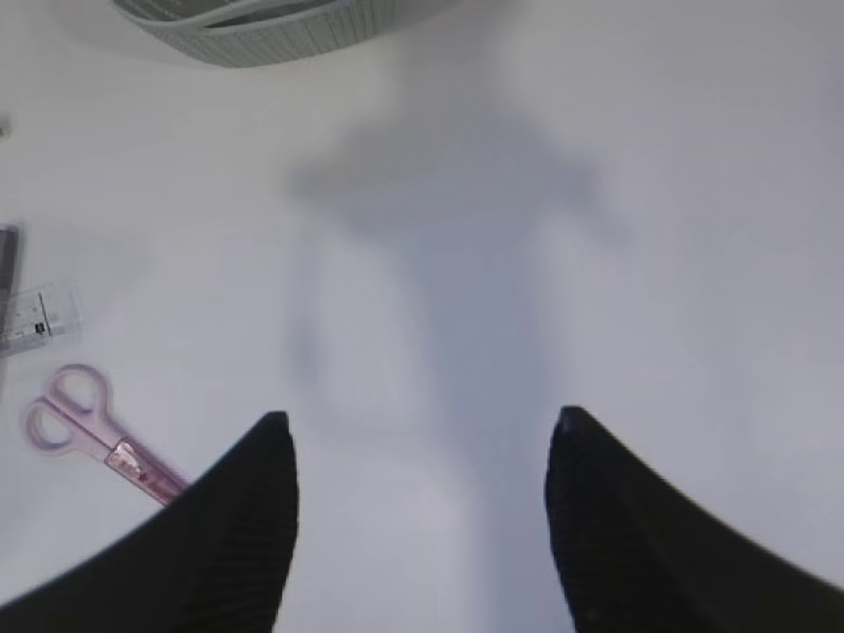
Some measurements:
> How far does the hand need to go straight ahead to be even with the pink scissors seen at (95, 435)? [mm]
209
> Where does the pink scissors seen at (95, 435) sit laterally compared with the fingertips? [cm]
18.0 to the left
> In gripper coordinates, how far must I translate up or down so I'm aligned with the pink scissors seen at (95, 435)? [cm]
15.5 down
